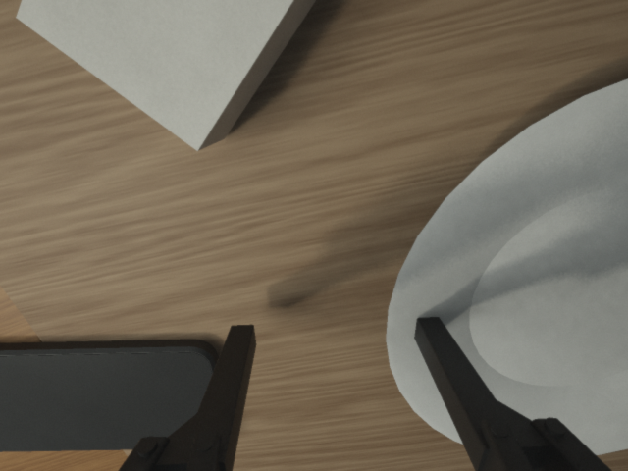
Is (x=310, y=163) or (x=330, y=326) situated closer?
(x=310, y=163)

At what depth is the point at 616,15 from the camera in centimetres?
9.7

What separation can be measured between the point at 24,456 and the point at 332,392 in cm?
19.5

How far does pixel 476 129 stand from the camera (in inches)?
4.37

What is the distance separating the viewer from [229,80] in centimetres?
8.0

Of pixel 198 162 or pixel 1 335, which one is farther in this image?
pixel 1 335

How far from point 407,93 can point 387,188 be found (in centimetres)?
3.4

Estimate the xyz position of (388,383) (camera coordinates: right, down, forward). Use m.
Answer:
(0.039, 0.078, 0.162)

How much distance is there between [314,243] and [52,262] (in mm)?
114

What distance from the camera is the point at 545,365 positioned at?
0.498ft

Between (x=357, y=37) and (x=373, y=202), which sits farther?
(x=373, y=202)

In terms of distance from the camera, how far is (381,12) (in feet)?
0.32

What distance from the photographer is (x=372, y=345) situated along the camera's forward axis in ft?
0.50

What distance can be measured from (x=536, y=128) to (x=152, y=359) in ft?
0.58

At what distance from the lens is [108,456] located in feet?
0.62

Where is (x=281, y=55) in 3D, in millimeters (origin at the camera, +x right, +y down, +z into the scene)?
(-11, -59, 102)

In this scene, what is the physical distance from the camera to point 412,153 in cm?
11.5

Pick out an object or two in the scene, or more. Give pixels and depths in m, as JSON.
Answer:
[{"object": "phone", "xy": [99, 392], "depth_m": 0.154}, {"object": "plate", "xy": [531, 277], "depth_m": 0.131}]
